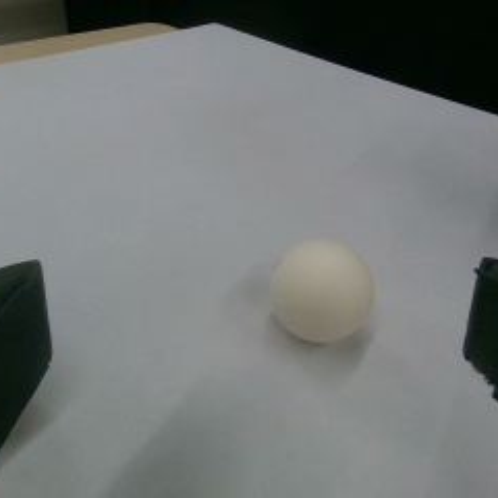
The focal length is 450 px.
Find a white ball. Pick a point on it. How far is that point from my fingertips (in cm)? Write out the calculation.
Where the fingertips would meet: pixel (250, 279), depth ~ 11.4 cm
White ball: pixel (322, 283), depth ~ 16.2 cm
Forward = object depth - fingertip depth = 16.2 - 11.4 = 4.8 cm
Right of the fingertips ~ 3.0 cm
Down from the fingertips ~ 0.5 cm
Straight-line distance = sqrt(forward**2 + right**2 + down**2) = sqrt(4.8**2 + 3.0**2 + 0.5**2) = 5.7 cm
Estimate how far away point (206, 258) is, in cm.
21.6
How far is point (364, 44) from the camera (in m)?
0.801
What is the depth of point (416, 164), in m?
0.320
